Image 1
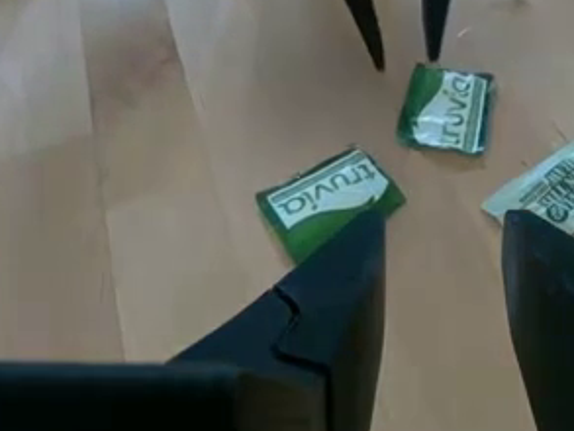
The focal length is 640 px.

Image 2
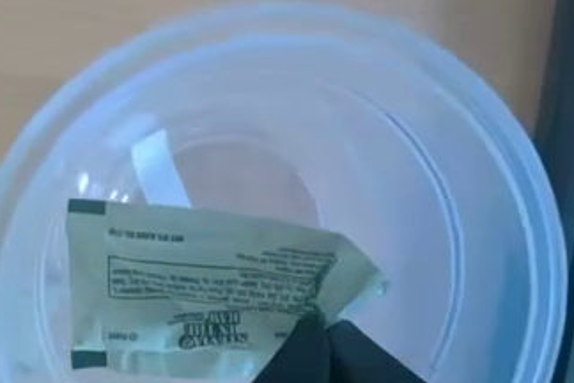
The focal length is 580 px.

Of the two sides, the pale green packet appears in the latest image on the left.
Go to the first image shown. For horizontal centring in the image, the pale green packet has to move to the left.
